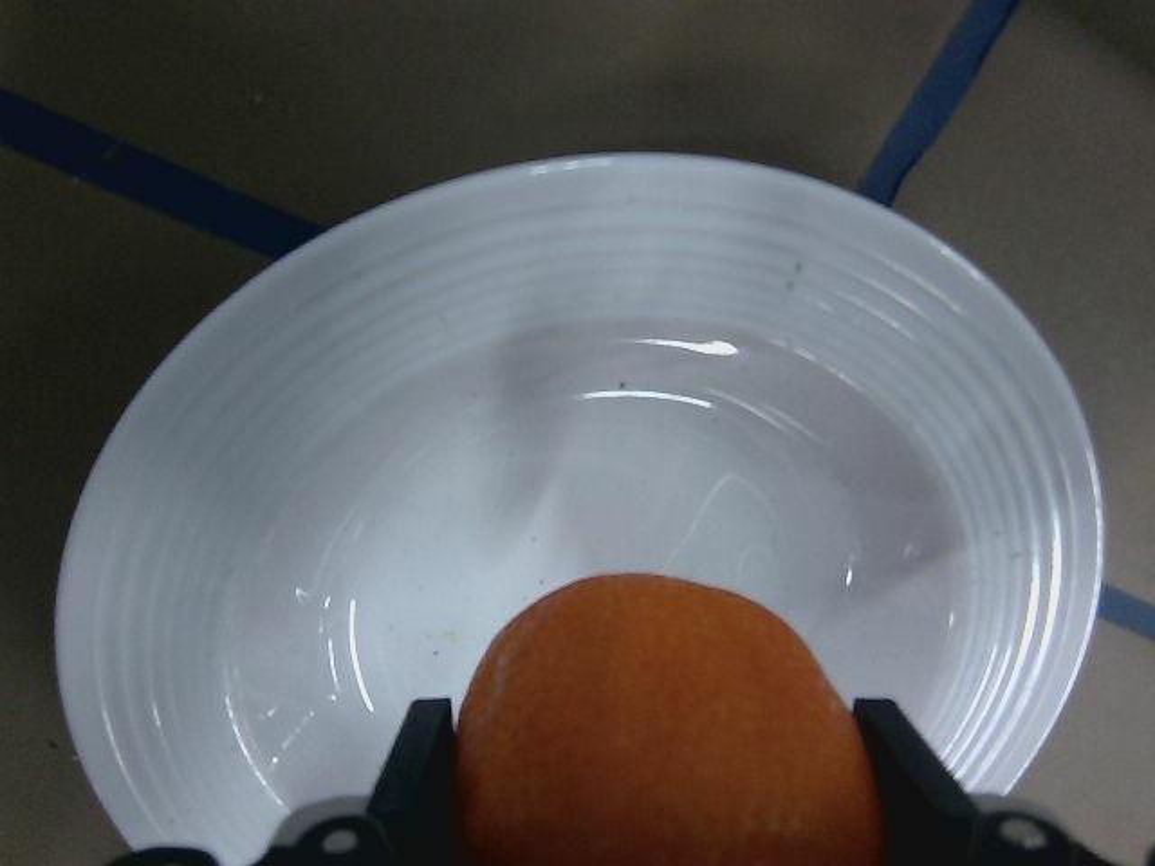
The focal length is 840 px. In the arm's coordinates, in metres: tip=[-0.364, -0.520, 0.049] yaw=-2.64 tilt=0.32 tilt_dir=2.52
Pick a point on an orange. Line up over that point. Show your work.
Orange: at (652, 720)
Where the gripper would land: (600, 577)
Error right in the picture ≈ -0.006 m (measured parallel to the ground, though from here the point appears right of the landing spot)
Error up in the picture ≈ 0.032 m (measured parallel to the ground, though from here the point appears below the landing spot)
Picture right, in the arm's axes = (cos(yaw), sin(yaw)) = (cos(-2.64), sin(-2.64)) = (-0.877, -0.481)
Picture up, in the arm's axes = (-sin(yaw), cos(yaw)) = (0.481, -0.877)
Move = error right × picture right + error up × picture up = -0.006 × (-0.877, -0.481) + 0.032 × (0.481, -0.877) = (0.021, -0.025) m
New position = tip + move = (-0.364, -0.520) + (0.021, -0.025) = (-0.343, -0.545) m
Distance to move = √(0.021² + (-0.025)²) = 0.033 m
Lined up before moving (within 0.02 m)? 0.033 ≥ 0.02, so no
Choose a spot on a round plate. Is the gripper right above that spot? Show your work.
Round plate: at (527, 379)
Where the gripper would land: (600, 577)
Error right in the picture ≈ -0.017 m
Error up in the picture ≈ 0.062 m
Picture right, in the arm's axes = (cos(yaw), sin(yaw)) = (cos(-2.64), sin(-2.64)) = (-0.877, -0.481)
Picture up, in the arm's axes = (-sin(yaw), cos(yaw)) = (0.481, -0.877)
Move = error right × picture right + error up × picture up = -0.017 × (-0.877, -0.481) + 0.062 × (0.481, -0.877) = (0.045, -0.046) m
New position = tip + move = (-0.364, -0.520) + (0.045, -0.046) = (-0.319, -0.566) m
Distance to move = √(0.045² + (-0.046)²) = 0.064 m
Lined up (within 0.02 m)? 0.064 ≥ 0.02, so no
